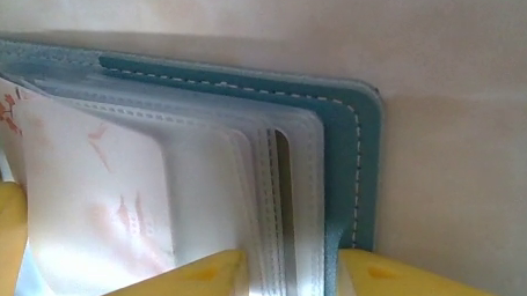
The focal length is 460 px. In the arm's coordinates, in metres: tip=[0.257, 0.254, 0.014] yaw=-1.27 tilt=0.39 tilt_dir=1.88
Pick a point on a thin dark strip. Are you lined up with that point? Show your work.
Thin dark strip: at (283, 186)
Going straight down, the gripper lands at: (295, 270)
Gap right in the picture ≈ -0.001 m
Gap up in the picture ≈ 0.022 m
Picture right, in the arm's axes = (cos(yaw), sin(yaw)) = (cos(-1.27), sin(-1.27)) = (0.296, -0.955)
Picture up, in the arm's axes = (-sin(yaw), cos(yaw)) = (0.955, 0.296)
Move = gap right × picture right + gap up × picture up = -0.001 × (0.296, -0.955) + 0.022 × (0.955, 0.296) = (0.021, 0.007) m
Target = tip + move = (0.257, 0.254) + (0.021, 0.007) = (0.278, 0.261) m
Distance to move = √(0.021² + 0.007²) = 0.022 m
Lined up (within 0.02 m)? 0.022 ≥ 0.02, so no
